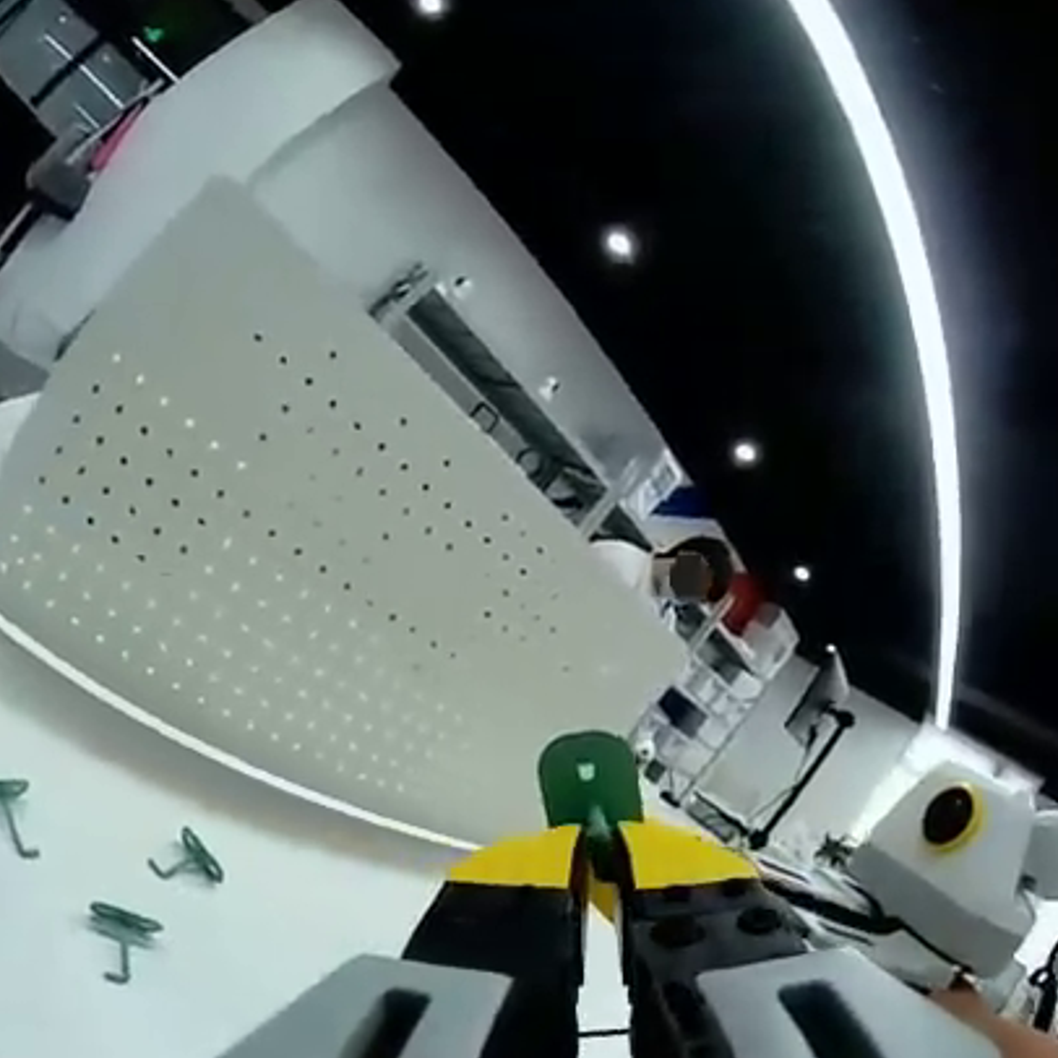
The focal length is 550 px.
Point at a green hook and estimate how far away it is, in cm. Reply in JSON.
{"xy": [587, 777], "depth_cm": 12.4}
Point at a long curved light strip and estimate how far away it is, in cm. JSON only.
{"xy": [908, 269], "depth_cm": 134.7}
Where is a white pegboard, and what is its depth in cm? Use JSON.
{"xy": [290, 556], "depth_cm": 37.6}
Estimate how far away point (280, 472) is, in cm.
35.0
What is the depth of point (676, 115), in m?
1.773
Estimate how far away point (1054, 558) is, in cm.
245.2
